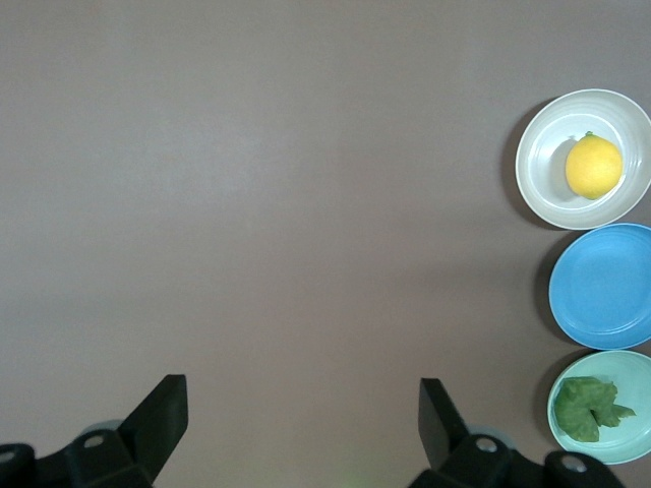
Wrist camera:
In this image, is the lettuce over 30 centimeters away from the camera? -> Yes
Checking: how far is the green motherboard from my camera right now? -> I don't see the green motherboard anywhere in the frame.
How much further from the lens than the lemon at 592,166 is the spot at pixel 322,364? -> The distance from the camera to the spot at pixel 322,364 minus the distance to the lemon at 592,166 comes out to 12.6 centimeters.
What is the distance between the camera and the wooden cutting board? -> I can't answer that: there isn't a wooden cutting board in the photo.
